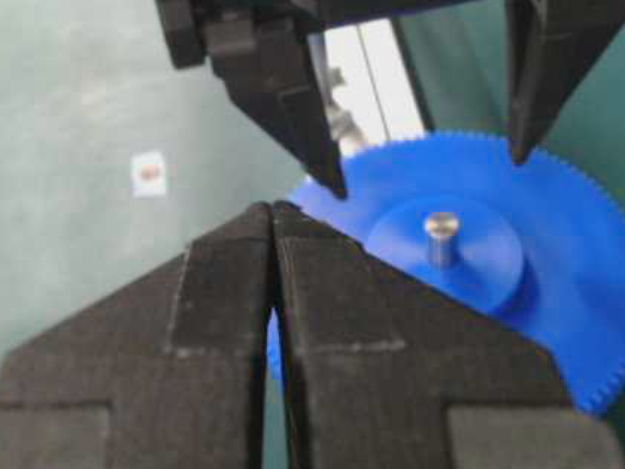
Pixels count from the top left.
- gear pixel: [542, 280]
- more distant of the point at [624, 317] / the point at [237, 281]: point at [624, 317]
